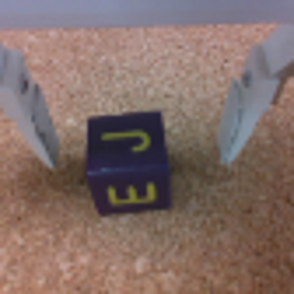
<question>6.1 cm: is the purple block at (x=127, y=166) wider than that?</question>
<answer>Nope.</answer>
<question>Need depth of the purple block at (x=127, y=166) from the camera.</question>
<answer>About 15.2 cm.</answer>
